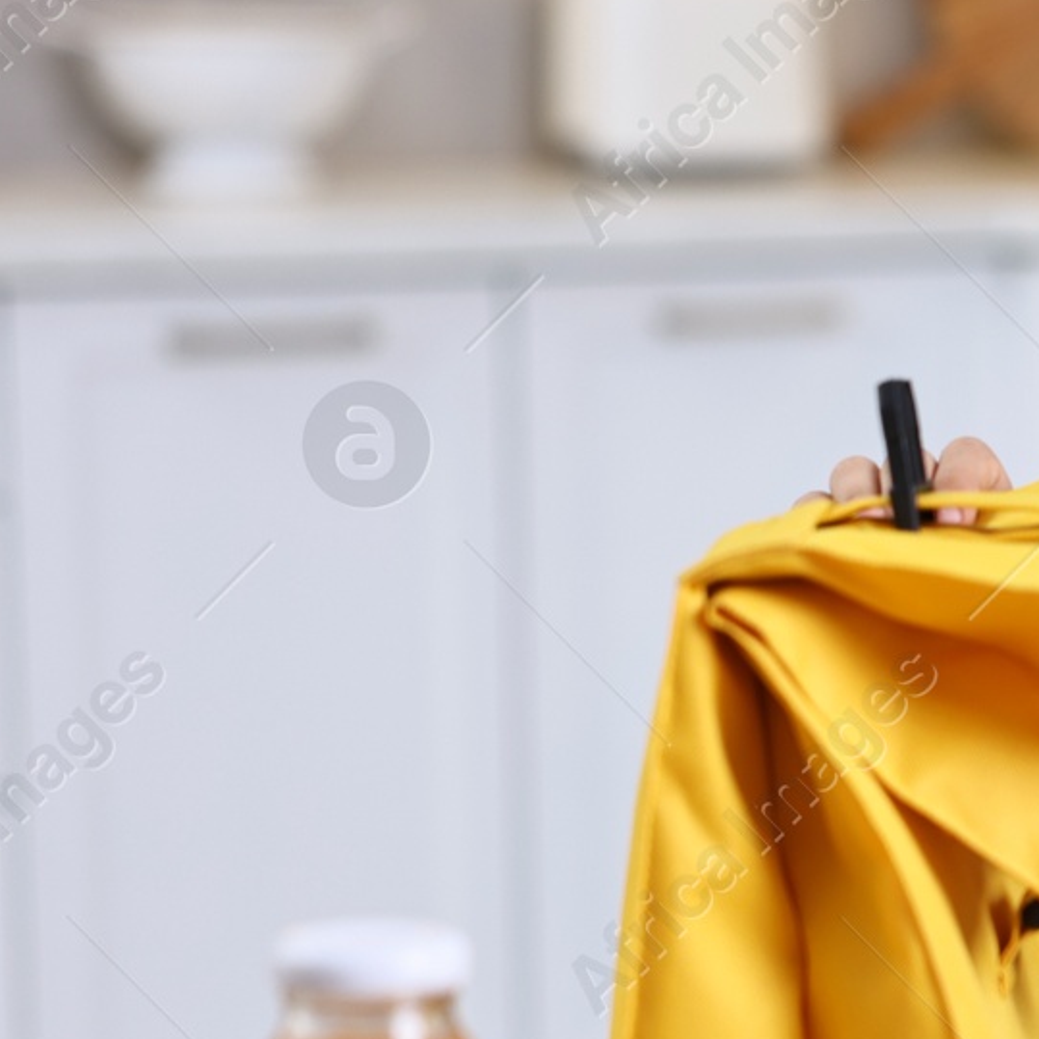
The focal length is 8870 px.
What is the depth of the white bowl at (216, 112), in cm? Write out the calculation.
Opposite edges: (59, 40), (414, 29)
Real span ~ 23.4 cm
Apparent span = sqrt((414 - 59)**2 + (40 - 29)**2) = 355 px
Depth = focal length * real span / apparent span = 8870 * 23.4 / 355 = 584.7 cm
